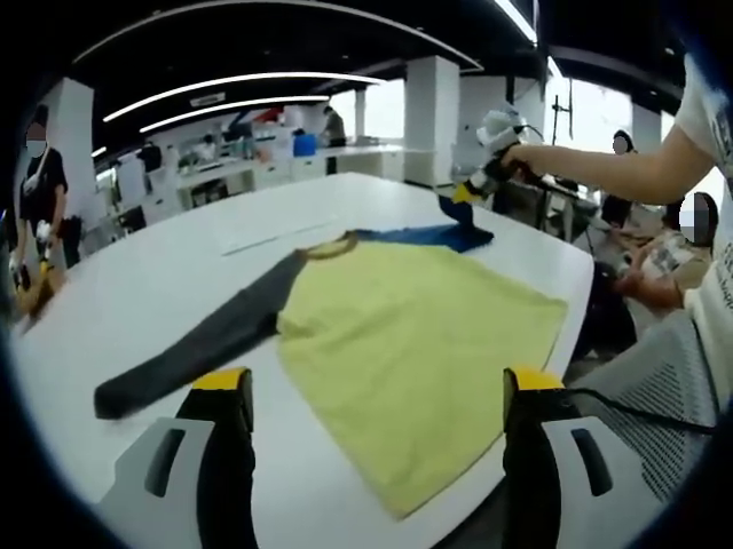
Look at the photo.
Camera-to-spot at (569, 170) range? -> ~26.2 cm
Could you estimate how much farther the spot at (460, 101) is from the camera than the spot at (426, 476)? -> ~359.8 cm
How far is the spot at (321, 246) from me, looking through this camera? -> ~47.3 cm
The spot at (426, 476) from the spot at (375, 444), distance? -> ~5.4 cm
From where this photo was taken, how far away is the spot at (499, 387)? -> ~21.0 cm
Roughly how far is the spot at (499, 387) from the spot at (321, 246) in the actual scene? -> ~39.4 cm
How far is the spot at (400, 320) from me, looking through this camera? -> ~30.2 cm
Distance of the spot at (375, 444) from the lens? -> ~16.9 cm
